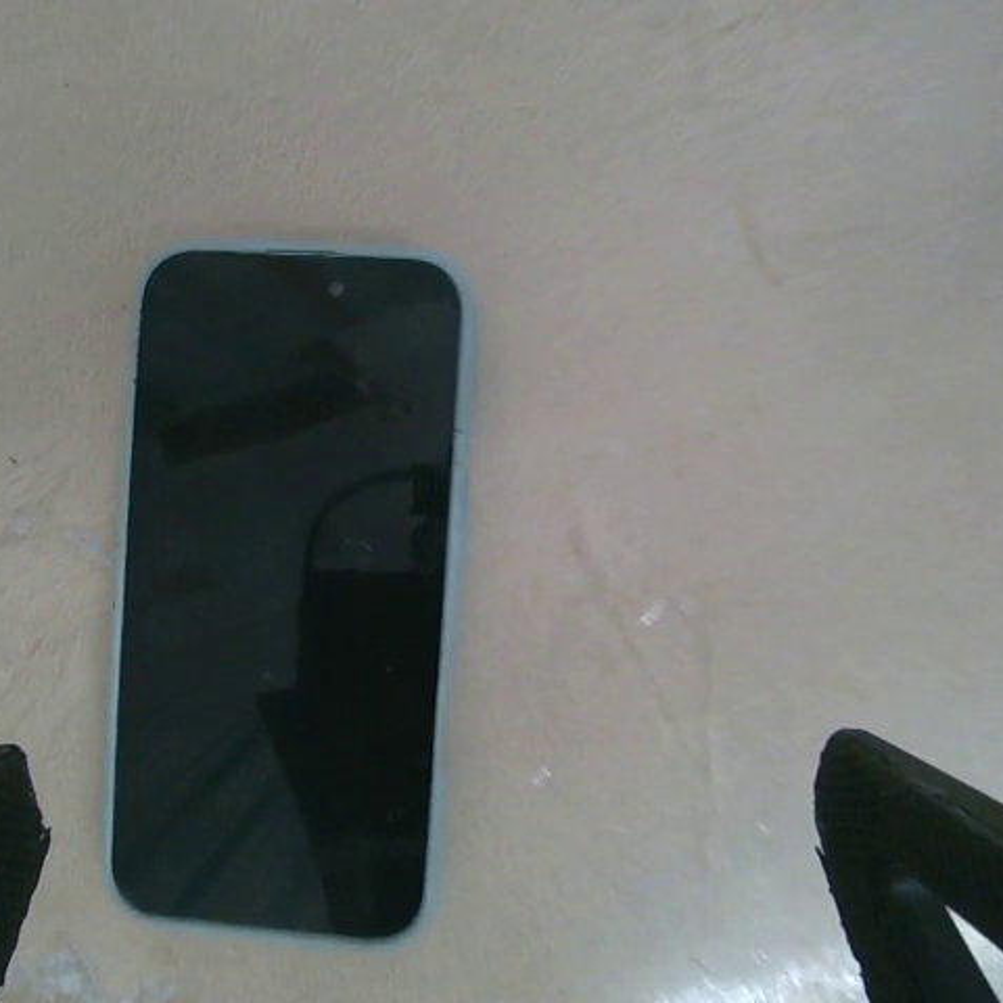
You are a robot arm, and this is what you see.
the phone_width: 0.08 metres
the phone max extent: 0.15 metres
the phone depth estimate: 0.18 metres
